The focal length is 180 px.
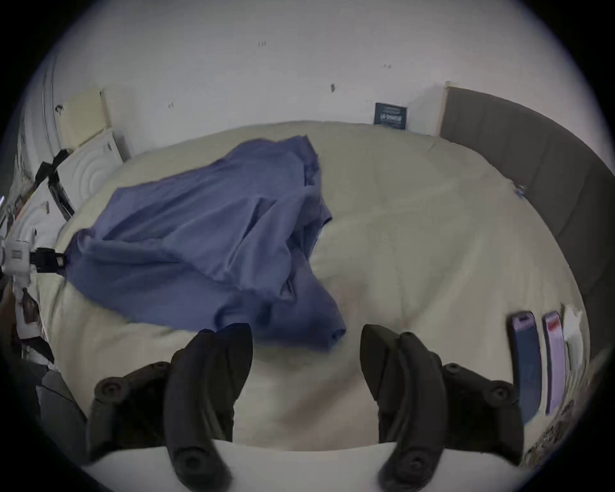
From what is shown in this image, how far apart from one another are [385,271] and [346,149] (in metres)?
0.347

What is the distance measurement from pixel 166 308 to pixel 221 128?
105.1cm

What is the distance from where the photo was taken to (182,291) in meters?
0.189

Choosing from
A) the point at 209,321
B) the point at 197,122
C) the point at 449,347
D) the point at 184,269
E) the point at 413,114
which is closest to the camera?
the point at 449,347

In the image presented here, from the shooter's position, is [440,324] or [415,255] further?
[415,255]

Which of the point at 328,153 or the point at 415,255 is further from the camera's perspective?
the point at 328,153

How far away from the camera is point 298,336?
157 mm

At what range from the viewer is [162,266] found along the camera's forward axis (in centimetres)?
20.9

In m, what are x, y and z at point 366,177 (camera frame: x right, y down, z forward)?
(0.102, -0.118, 0.290)

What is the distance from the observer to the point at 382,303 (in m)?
0.149

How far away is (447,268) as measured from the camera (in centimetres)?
16.4

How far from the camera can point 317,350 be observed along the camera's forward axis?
131 mm

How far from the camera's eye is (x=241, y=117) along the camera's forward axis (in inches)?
31.25

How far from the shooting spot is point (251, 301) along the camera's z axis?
0.178 meters

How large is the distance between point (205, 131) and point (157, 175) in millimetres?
662

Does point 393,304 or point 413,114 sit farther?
point 413,114

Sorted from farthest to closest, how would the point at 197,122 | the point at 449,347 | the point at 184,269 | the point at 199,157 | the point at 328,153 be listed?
the point at 197,122 → the point at 199,157 → the point at 328,153 → the point at 184,269 → the point at 449,347

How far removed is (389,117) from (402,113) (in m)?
0.078

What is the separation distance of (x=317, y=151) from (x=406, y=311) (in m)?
0.384

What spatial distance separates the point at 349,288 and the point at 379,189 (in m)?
0.180

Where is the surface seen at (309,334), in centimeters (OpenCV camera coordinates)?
(0.2, 8.0, 15.4)

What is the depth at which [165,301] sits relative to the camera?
0.594 ft

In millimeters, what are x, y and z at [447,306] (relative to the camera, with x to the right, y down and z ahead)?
(137, 59, 138)
